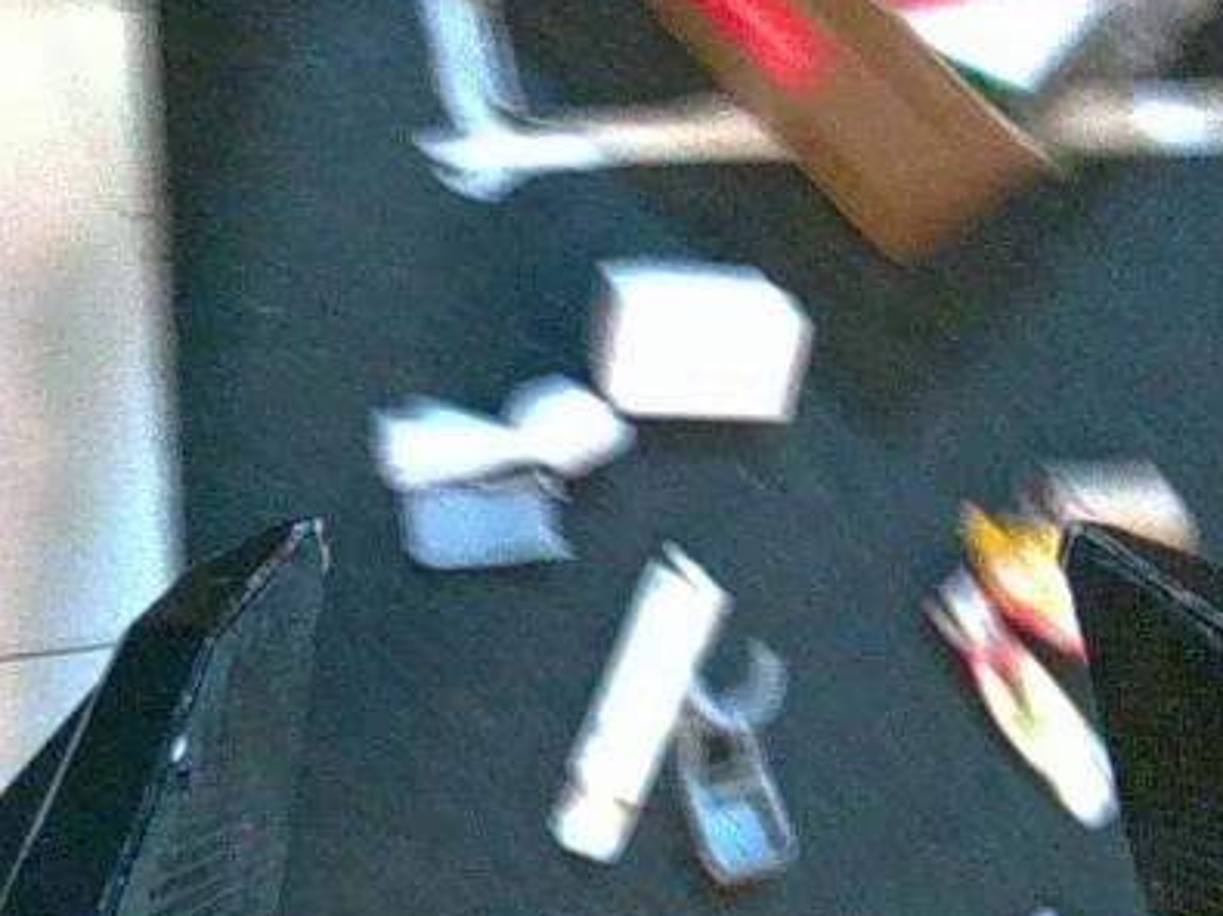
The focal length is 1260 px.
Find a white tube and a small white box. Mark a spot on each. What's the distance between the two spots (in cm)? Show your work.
White tube: pixel (673, 617), depth ≈ 72.9 cm
Small white box: pixel (695, 338), depth ≈ 73.2 cm
Offset across the image ≈ 16.2 cm
Depth offset = 73.2 − 72.9 = 0.3 cm
Straight-line distance = √(offset across the image² + depth offset²) = √(16.2² + 0.3²) = 16.2 cm
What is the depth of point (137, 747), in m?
0.076
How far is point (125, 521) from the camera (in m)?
0.713
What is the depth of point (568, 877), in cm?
71.6
